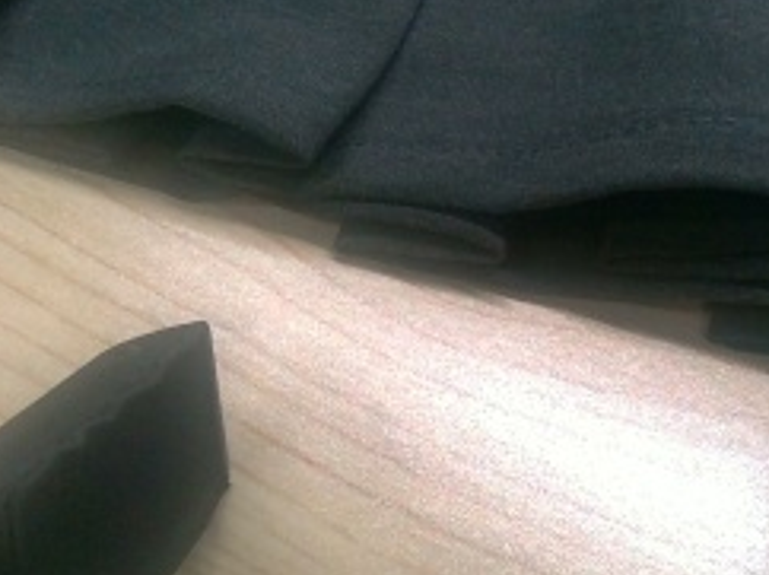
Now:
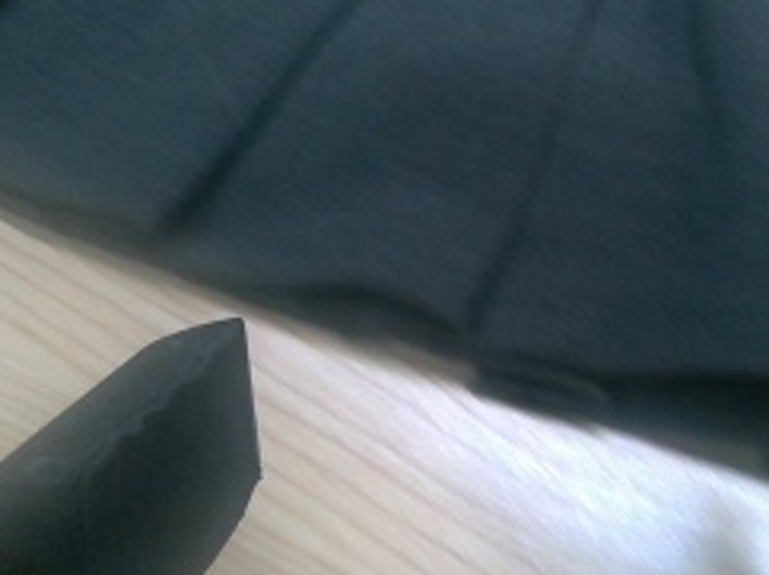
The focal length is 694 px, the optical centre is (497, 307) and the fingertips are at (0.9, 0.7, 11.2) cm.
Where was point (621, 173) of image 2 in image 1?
out of view
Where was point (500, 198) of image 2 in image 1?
[371, 20]
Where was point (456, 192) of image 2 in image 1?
[316, 15]
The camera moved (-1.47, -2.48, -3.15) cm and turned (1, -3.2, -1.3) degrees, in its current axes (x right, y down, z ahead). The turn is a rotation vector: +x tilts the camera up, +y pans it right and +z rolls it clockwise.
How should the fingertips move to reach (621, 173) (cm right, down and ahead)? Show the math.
Match in image 1: out of view, so can't triangulate
Depth by eye: about 16.0 cm
Right of the camera = (x - centre x) * depth / focal length = (621 - 497) * 16.0 / 694 = 2.9 cm
Down from the camera = (y - centre y) * depth / focal length = (173 - 307) * 16.0 / 694 = -3.1 cm
From the fingertips = (right, down, depth) - fingertips = (2.9, -3.1, 16.0) - (0.9, 0.7, 11.2) = (2.0, -3.8, 4.8) cm
Would closing now pinch that exact spot? no
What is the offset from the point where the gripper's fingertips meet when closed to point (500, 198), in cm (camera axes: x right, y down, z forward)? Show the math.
Match in image 1: (371, 20)
Lens distortion: small
Corrected for the turn = (371, 20) rotated by (-1, 3.2, 1.3) degrees = (418, 34)
Disparity in y = 34 - 198 = -164 px
Pixels from centre = 34 - 307 = -273 px
Depth = (focal length * move down - pixels from centre * move ahead) / disparity = (694 * (-2.48) - (-273) * (-3.15)) / (-164) = (-1721.12 - 859.95) / (-164) = -2581.07 / (-164) = 15.7 cm
Right of the camera = (x - centre x) * depth / focal length = (500 - 497) * 15.7 / 694 = 0.1 cm
Down from the camera = (y - centre y) * depth / focal length = (198 - 307) * 15.7 / 694 = -2.5 cm
From the fingertips = (right, down, depth) - fingertips = (0.1, -2.5, 15.7) - (0.9, 0.7, 11.2) = (-0.8, -3.2, 4.5) cm
Would closing now pinch that exact spot? no
